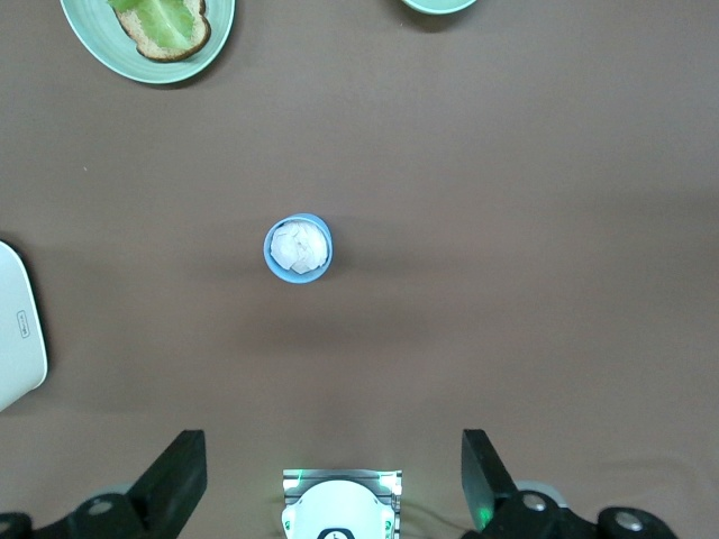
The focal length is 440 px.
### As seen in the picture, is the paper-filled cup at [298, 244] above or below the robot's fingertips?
Above

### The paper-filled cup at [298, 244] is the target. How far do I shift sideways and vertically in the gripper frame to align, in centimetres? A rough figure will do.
Left by 7 cm; up by 7 cm

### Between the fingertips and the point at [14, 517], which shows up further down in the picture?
The point at [14, 517]

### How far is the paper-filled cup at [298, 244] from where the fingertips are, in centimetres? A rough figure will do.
39 cm

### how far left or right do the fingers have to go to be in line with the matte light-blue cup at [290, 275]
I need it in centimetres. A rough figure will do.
Left by 8 cm

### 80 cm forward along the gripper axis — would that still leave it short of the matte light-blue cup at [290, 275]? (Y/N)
N

